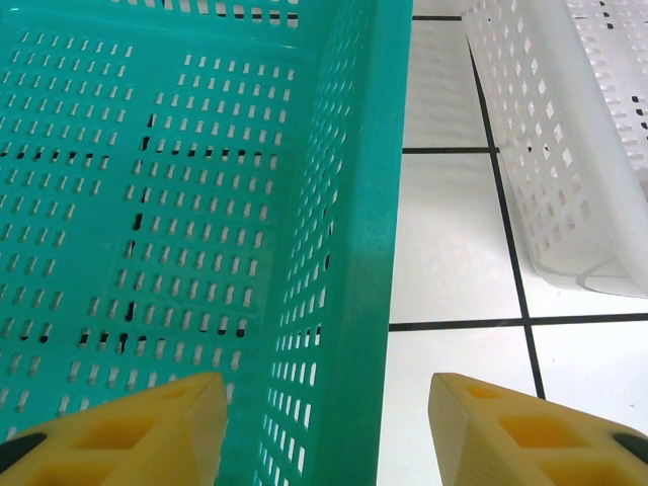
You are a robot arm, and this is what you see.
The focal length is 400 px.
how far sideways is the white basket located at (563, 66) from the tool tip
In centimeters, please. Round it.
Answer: 7 cm right
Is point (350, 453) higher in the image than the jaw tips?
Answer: no
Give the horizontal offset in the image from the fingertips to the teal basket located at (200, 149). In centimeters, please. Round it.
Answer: 7 cm left
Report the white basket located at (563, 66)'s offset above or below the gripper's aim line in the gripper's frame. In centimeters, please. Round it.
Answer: 7 cm up
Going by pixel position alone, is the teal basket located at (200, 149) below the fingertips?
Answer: no
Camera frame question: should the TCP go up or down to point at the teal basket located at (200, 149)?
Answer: up
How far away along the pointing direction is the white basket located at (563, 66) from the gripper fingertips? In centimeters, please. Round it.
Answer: 7 cm
